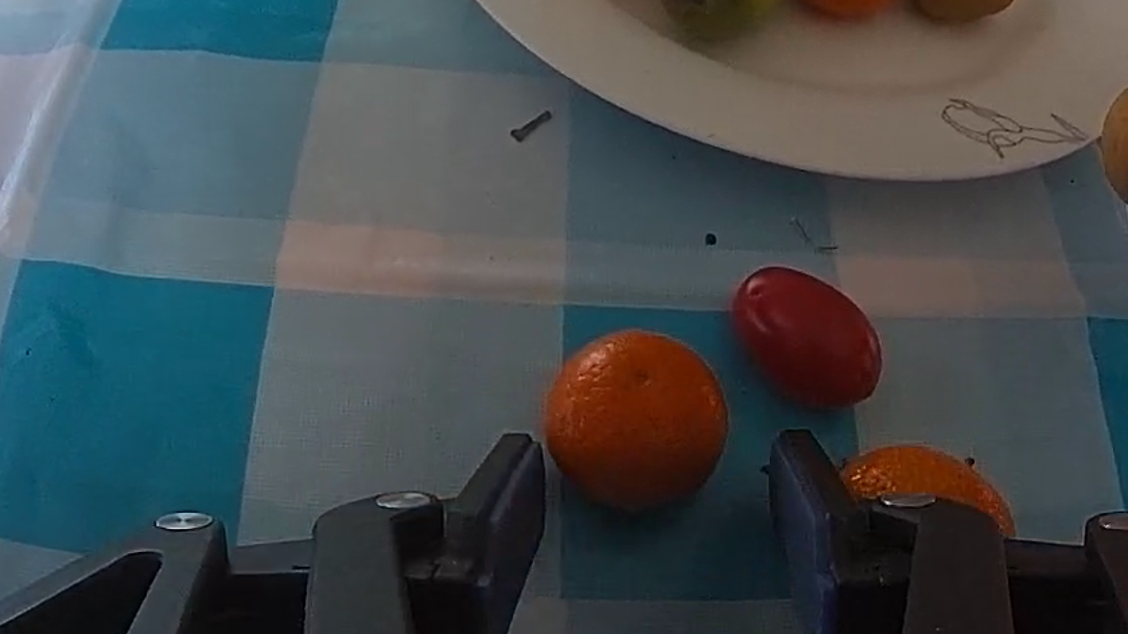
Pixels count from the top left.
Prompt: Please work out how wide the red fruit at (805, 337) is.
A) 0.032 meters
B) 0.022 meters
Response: B) 0.022 meters

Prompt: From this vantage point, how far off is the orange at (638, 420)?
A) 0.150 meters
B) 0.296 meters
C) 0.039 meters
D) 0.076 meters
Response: A) 0.150 meters

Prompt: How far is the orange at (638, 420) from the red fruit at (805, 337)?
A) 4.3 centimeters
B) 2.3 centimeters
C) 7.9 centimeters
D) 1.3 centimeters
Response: A) 4.3 centimeters

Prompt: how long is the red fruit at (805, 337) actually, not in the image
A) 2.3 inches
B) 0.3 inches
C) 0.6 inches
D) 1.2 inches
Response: D) 1.2 inches

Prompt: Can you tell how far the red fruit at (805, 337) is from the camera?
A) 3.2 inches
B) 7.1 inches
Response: B) 7.1 inches

